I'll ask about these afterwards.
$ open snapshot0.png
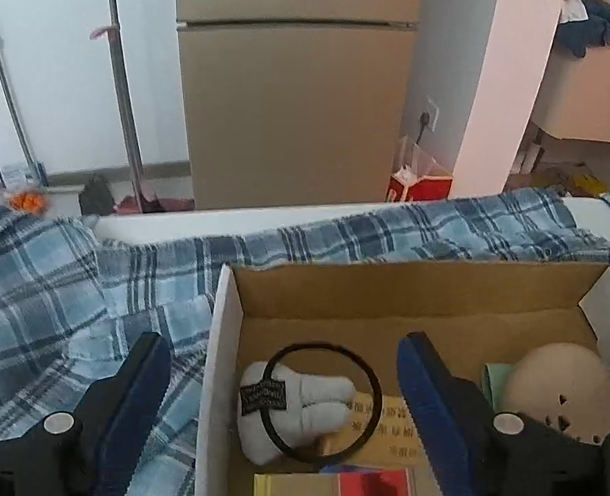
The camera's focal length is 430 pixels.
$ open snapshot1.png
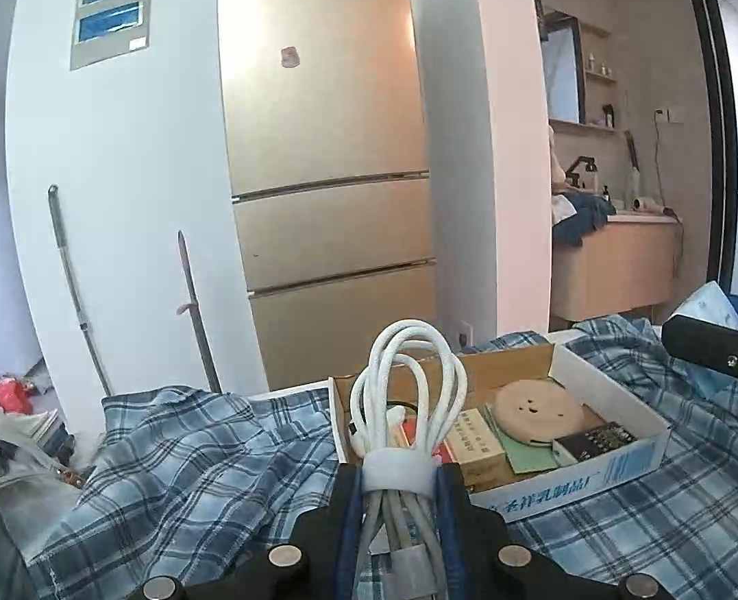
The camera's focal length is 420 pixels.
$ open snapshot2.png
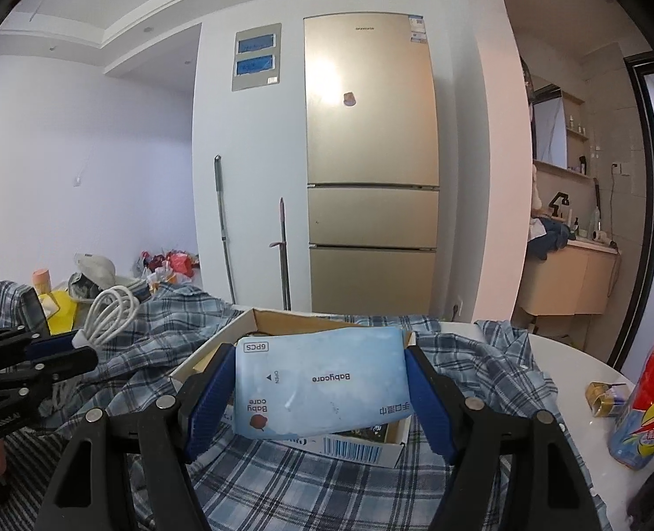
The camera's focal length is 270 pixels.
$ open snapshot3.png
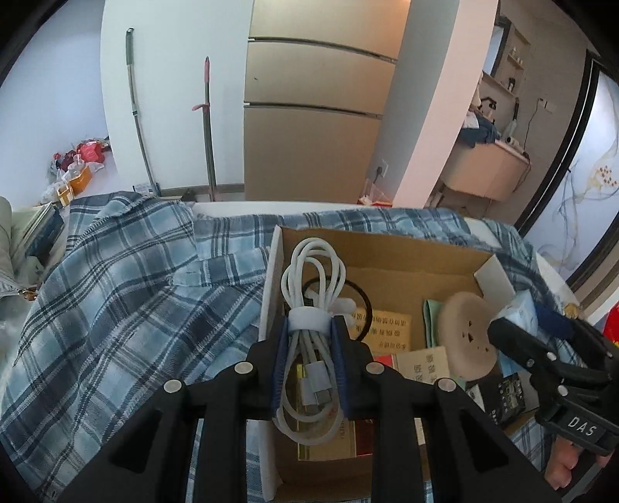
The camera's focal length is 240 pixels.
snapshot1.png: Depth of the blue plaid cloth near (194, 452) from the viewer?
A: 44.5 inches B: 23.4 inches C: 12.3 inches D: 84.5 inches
C
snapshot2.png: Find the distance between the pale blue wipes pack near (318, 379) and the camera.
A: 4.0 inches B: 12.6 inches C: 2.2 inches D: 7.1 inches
A
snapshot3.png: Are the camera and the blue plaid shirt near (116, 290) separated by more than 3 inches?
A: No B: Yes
B
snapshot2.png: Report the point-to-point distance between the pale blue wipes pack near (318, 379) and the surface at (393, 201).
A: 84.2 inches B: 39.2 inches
B
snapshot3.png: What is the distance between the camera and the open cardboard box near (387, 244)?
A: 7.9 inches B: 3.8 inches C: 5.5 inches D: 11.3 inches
A
